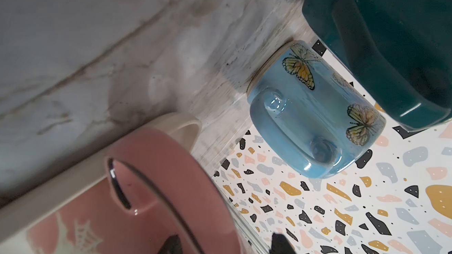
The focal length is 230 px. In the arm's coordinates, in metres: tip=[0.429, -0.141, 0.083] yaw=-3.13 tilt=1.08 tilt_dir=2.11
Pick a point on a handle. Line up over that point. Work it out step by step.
Handle: at (411, 109)
Going straight down, the gripper lands at: (118, 117)
Error right in the picture ≈ 0.098 m
Error up in the picture ≈ 0.006 m
Picture right, in the arm's axes = (cos(yaw), sin(yaw)) = (cos(-3.13), sin(-3.13)) = (-1.000, -0.012)
Picture up, in the arm's axes = (-sin(yaw), cos(yaw)) = (0.012, -1.000)
Move = error right × picture right + error up × picture up = 0.098 × (-1.000, -0.012) + 0.006 × (0.012, -1.000) = (-0.098, -0.007) m
Goal = tip + move = (0.429, -0.141) + (-0.098, -0.007) = (0.331, -0.148) m
Distance to move = √((-0.098)² + (-0.007)²) = 0.098 m
Lined up to begin with (within 0.02 m)? 0.098 ≥ 0.02, so no
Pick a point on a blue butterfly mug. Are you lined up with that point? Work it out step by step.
Blue butterfly mug: at (313, 119)
Going straight down, the gripper lands at: (118, 117)
Error right in the picture ≈ 0.109 m
Error up in the picture ≈ -0.094 m
Picture right, in the arm's axes = (cos(yaw), sin(yaw)) = (cos(-3.13), sin(-3.13)) = (-1.000, -0.012)
Picture up, in the arm's axes = (-sin(yaw), cos(yaw)) = (0.012, -1.000)
Move = error right × picture right + error up × picture up = 0.109 × (-1.000, -0.012) + (-0.094) × (0.012, -1.000) = (-0.110, 0.093) m
Goal = tip + move = (0.429, -0.141) + (-0.110, 0.093) = (0.319, -0.048) m
Distance to move = √((-0.110)² + 0.093²) = 0.144 m
Lined up (within 0.02 m)? 0.144 ≥ 0.02, so no
